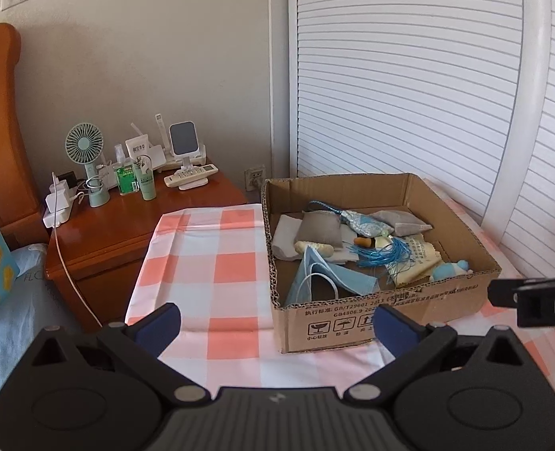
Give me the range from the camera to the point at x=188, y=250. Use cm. 42.2 centimeters
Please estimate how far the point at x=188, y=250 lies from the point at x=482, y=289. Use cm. 39.2 centimeters
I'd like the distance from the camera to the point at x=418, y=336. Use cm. 9.3 centimeters
